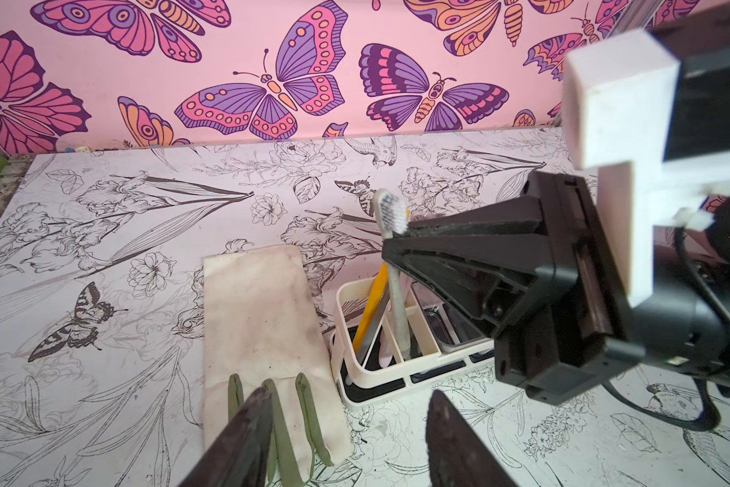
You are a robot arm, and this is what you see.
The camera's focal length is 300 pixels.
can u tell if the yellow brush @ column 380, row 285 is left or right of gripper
right

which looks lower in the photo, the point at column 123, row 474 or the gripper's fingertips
the point at column 123, row 474

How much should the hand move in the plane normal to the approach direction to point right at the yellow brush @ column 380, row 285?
2.8 centimeters to the right / 7.4 centimeters down

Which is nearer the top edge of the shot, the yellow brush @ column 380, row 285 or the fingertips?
the yellow brush @ column 380, row 285

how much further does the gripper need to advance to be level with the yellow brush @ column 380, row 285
about 16.5 centimeters

